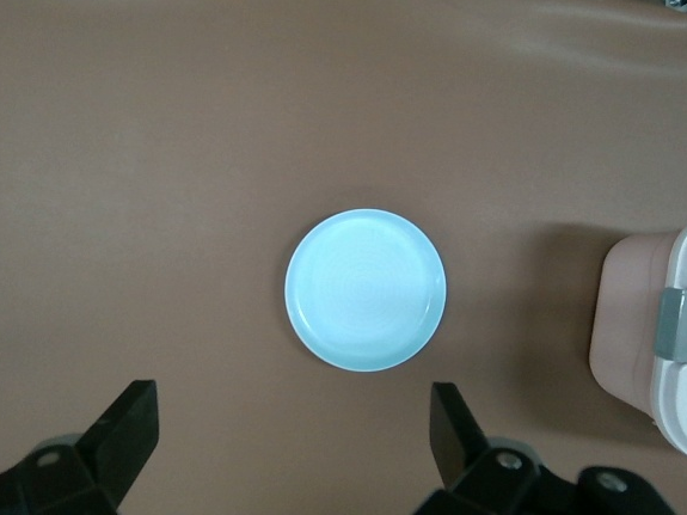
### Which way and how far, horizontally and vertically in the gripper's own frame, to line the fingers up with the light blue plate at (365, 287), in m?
0.059 to the right / 0.035 down

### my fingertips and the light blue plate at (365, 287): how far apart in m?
0.386

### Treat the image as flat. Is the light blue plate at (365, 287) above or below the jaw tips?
above

